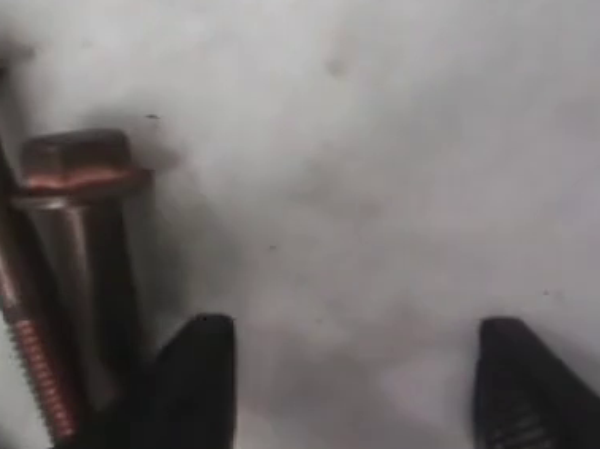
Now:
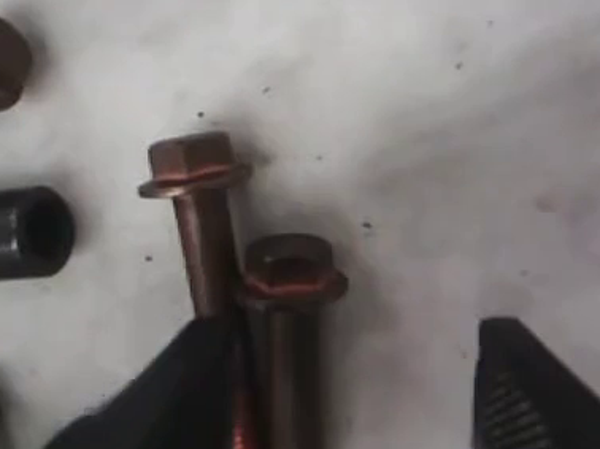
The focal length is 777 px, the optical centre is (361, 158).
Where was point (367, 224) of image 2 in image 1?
[153, 116]
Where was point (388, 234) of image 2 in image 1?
[176, 122]
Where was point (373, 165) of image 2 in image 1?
[151, 45]
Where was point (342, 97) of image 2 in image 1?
out of view
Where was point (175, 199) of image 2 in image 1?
out of view
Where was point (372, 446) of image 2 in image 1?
hidden
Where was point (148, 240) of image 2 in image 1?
out of view
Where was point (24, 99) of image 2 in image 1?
out of view
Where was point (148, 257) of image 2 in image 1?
out of view
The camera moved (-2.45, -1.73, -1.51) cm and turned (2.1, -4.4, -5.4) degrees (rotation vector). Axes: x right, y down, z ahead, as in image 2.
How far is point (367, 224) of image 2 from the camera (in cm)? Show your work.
Match in image 1: (153, 116)
Lens distortion: small
With the camera's turn undone = (153, 116) rotated by (-2.1, 4.4, 5.4) degrees = (219, 129)
Shift in x = 219 - 367 = -148 px
Pixels from centre = 219 - 361 = -142 px
Depth = (focal length * move right - pixels from centre * move ahead) / shift = (777 * (-2.45) - (-142) * (-1.51)) / (-148) = (-1903.65 - 214.42) / (-148) = -2118.07 / (-148) = 14.3 cm
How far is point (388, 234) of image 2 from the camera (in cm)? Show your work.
Match in image 1: (176, 122)
Lens distortion: small
With the camera's turn undone = (176, 122) rotated by (-2.1, 4.4, 5.4) degrees = (241, 137)
Shift in x = 241 - 388 = -147 px
Pixels from centre = 241 - 361 = -120 px
Depth = (focal length * move right - pixels from centre * move ahead) / shift = (777 * (-2.45) - (-120) * (-1.51)) / (-147) = (-1903.65 - 181.2) / (-147) = -2084.85 / (-147) = 14.2 cm
